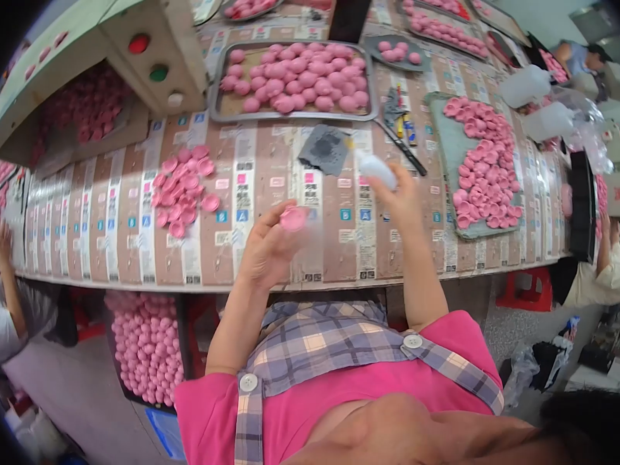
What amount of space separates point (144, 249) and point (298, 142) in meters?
0.34

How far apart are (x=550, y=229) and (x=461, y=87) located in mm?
534

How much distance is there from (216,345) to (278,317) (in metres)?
0.13

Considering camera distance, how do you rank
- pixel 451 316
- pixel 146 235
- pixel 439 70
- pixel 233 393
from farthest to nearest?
pixel 439 70
pixel 146 235
pixel 451 316
pixel 233 393

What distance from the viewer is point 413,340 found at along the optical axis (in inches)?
10.01

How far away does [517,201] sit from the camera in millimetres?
450

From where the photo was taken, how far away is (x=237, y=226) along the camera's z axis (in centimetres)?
38.6

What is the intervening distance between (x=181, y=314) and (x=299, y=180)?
1.492 ft

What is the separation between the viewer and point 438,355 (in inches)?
8.60

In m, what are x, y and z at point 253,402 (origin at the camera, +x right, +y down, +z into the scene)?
(-0.064, 0.177, 0.199)

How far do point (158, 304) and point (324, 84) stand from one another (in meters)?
0.65

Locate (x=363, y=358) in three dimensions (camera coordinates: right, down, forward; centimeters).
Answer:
(5.9, 14.1, 23.6)

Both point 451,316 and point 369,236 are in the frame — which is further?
point 369,236

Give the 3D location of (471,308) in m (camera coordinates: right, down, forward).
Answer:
(1.072, 0.498, 1.264)

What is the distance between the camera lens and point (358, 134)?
425mm

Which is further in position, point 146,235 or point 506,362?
point 506,362

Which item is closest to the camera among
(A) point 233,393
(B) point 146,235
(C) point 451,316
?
(A) point 233,393

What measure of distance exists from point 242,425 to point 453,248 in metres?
0.48

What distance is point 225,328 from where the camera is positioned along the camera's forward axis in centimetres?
32.0

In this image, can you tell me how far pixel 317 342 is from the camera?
27.7 cm

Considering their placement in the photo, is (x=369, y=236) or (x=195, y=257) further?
(x=369, y=236)

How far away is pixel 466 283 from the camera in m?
1.26

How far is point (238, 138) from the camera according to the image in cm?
39.0
